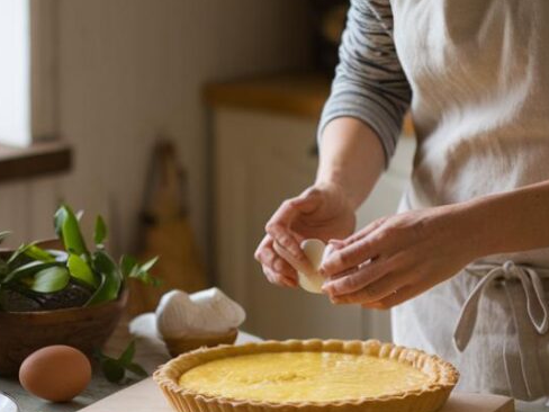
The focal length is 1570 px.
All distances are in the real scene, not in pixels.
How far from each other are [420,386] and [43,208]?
5.11 ft

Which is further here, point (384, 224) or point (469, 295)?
point (469, 295)

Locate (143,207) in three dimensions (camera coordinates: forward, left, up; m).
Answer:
(3.07, 0.25, 0.00)

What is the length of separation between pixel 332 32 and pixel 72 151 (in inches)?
23.6

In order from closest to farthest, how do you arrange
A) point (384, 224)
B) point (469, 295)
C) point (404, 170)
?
1. point (384, 224)
2. point (469, 295)
3. point (404, 170)

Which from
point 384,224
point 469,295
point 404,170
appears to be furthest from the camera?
point 404,170

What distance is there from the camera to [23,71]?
9.15ft

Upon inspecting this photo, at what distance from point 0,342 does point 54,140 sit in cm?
133

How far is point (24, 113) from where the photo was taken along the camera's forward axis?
110 inches

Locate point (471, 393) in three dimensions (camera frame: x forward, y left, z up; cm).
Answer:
(148, -19, -18)

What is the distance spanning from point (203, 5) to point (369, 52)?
50.8 inches

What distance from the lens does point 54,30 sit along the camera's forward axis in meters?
2.82

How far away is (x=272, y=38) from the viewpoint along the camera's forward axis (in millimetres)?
3274

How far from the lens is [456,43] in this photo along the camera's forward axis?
5.60 ft

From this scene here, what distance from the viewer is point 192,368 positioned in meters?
1.51

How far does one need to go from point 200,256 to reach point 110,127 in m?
0.35

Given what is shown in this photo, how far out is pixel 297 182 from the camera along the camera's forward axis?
3.01m

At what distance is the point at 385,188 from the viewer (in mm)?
2848

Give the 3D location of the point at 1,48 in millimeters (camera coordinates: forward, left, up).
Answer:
(2808, 483, 278)

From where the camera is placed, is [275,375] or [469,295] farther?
[469,295]

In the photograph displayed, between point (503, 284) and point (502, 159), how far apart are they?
0.45ft

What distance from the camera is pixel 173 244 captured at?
302 cm

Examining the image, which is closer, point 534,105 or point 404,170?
point 534,105
